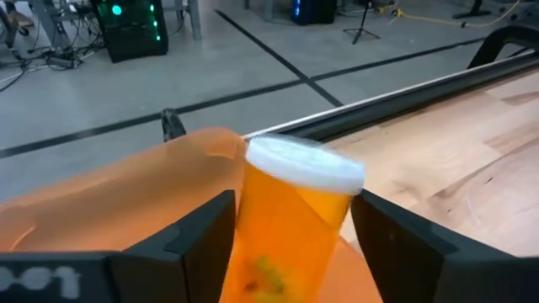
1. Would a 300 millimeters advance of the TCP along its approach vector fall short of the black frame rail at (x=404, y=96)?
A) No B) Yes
A) No
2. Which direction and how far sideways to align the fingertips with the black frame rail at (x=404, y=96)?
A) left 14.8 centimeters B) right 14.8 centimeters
B) right 14.8 centimeters
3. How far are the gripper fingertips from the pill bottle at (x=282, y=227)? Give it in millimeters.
14 millimeters
